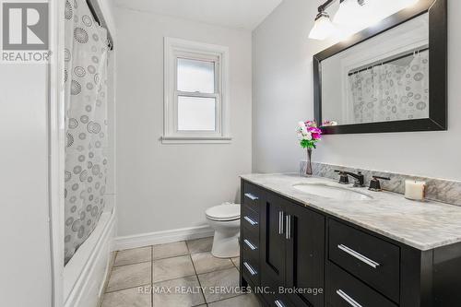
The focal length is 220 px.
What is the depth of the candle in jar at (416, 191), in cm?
103.3
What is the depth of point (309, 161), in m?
1.729
